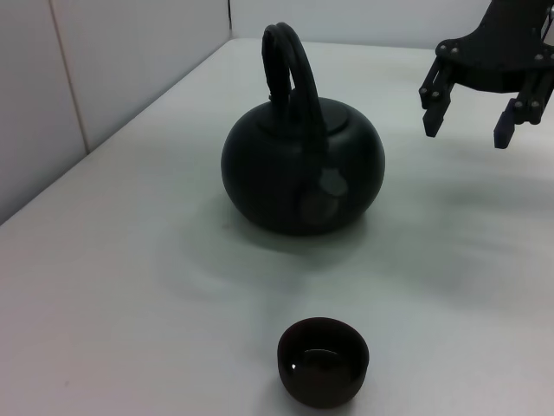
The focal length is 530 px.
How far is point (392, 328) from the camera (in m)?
0.35
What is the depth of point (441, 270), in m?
0.39
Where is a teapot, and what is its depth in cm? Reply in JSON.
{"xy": [303, 158], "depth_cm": 36.6}
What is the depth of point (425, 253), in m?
0.41
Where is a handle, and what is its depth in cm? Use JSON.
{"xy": [286, 54], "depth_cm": 35.3}
